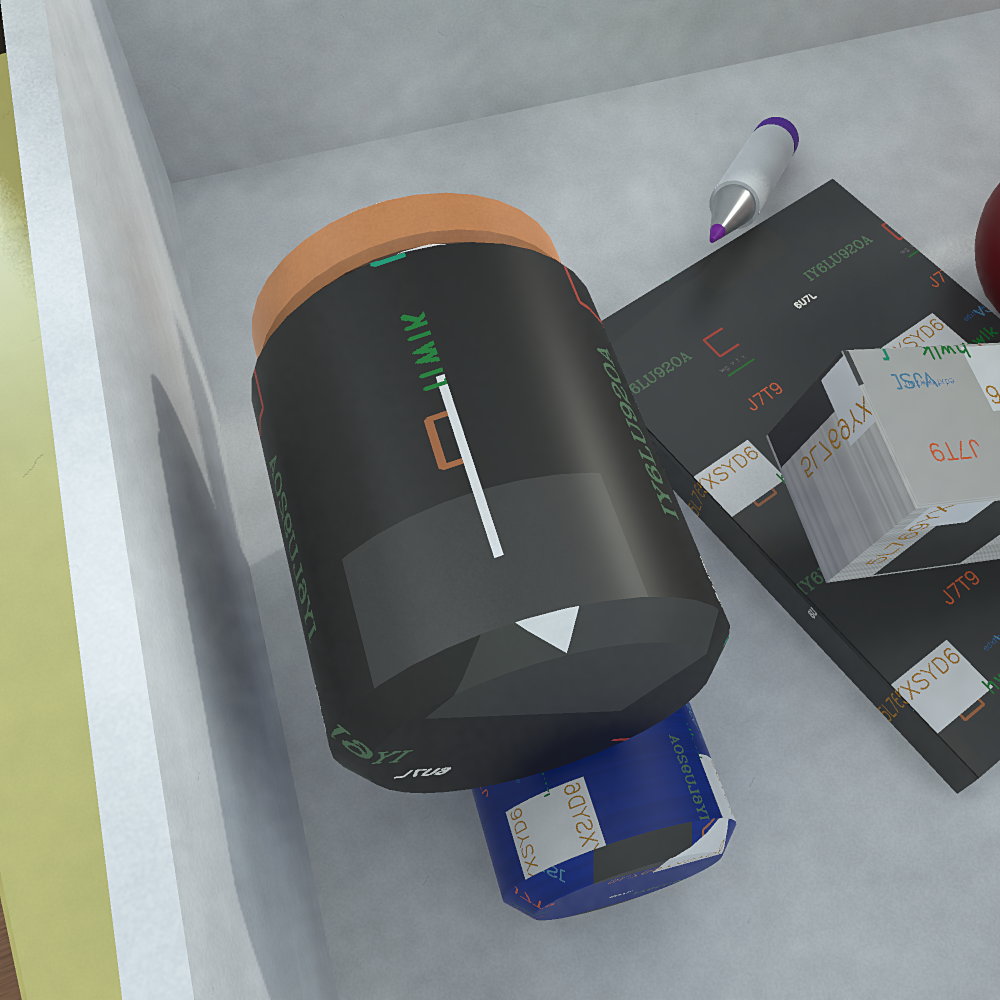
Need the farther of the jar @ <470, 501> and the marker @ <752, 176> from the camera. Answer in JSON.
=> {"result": "marker"}
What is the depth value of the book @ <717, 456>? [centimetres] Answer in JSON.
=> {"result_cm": 35.6}
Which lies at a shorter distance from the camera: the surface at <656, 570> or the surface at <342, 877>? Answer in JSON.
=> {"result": "surface at <656, 570>"}
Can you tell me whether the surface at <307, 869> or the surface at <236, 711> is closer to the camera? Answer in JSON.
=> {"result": "surface at <236, 711>"}
